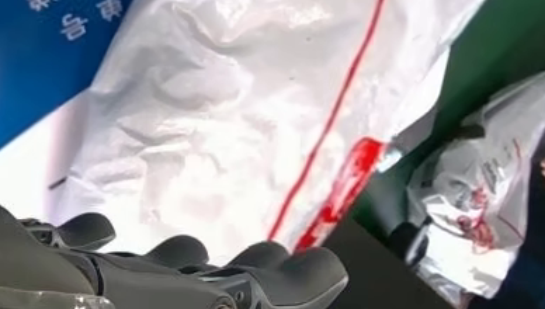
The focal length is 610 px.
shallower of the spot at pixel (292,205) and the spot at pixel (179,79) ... the spot at pixel (179,79)
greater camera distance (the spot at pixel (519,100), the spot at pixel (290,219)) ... the spot at pixel (519,100)
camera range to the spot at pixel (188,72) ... 9.9 inches
